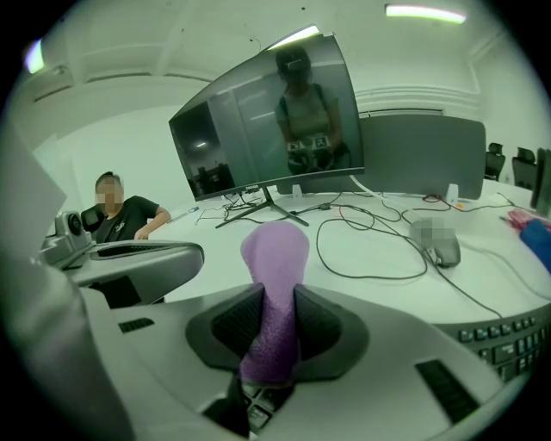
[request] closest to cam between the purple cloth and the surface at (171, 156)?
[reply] the purple cloth
